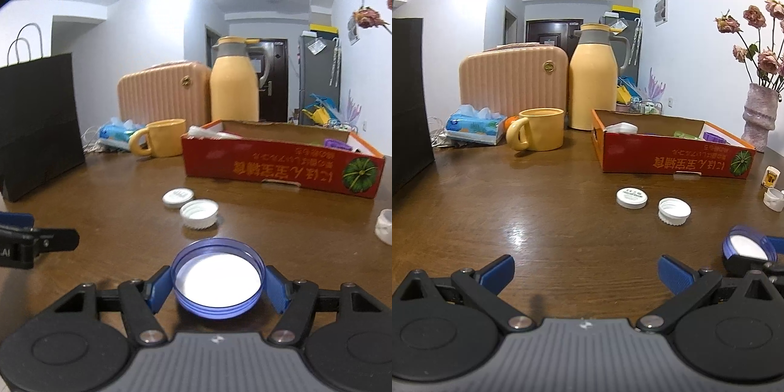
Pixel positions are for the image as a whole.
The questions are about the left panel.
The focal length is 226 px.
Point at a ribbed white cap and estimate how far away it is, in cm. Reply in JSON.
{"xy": [198, 213], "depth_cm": 24.8}
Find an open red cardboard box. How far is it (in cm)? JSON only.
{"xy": [278, 168], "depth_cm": 32.5}
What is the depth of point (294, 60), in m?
3.54
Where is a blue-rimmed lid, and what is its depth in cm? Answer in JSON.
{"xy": [218, 277], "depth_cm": 14.9}
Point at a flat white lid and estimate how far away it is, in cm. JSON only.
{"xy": [177, 198], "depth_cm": 29.3}
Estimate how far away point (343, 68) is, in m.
2.01
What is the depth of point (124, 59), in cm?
243.7
